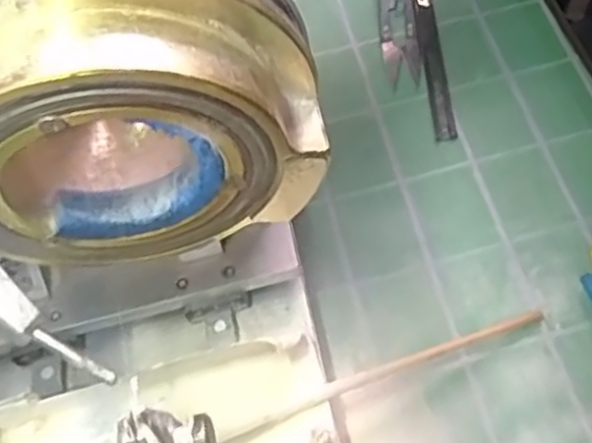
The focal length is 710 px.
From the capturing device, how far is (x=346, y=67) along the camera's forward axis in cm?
40.1

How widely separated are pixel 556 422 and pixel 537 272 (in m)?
0.07

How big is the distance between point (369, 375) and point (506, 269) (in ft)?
0.28

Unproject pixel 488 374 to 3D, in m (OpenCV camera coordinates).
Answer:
(0.084, 0.066, 0.311)

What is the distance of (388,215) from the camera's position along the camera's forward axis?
35.4 cm

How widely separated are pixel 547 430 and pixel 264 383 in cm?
11.8

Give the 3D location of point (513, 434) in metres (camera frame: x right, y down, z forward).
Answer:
(0.091, 0.088, 0.297)

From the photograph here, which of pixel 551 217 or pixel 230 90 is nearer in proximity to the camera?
pixel 230 90

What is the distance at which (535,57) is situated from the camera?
382 millimetres

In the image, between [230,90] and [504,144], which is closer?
[230,90]

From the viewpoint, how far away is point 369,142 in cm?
37.4

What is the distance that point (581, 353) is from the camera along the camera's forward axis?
30.7 centimetres

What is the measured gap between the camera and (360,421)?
0.31 meters

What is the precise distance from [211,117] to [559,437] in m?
0.20

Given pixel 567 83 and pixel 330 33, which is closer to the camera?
pixel 567 83

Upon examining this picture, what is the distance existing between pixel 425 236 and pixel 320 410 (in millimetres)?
103

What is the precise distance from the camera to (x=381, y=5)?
1.367ft

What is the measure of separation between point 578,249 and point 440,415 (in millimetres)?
101

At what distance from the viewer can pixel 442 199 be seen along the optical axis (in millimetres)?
353

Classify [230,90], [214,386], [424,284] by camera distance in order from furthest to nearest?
1. [424,284]
2. [214,386]
3. [230,90]

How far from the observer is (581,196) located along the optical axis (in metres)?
0.34

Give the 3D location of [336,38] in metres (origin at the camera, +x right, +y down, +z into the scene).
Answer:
(0.024, -0.108, 0.411)

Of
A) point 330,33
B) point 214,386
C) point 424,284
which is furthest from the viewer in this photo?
point 330,33
